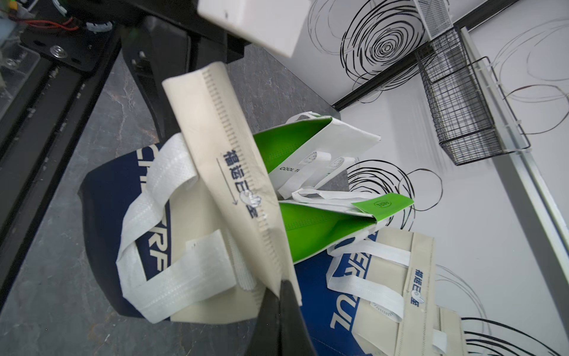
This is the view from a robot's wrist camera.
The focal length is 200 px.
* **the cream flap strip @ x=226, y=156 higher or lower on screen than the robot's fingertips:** Higher
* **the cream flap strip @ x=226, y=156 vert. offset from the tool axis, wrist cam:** 54 mm up
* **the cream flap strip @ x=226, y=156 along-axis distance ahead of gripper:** 26 mm
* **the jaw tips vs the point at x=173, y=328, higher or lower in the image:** Higher
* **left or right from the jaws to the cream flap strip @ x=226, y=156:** Left
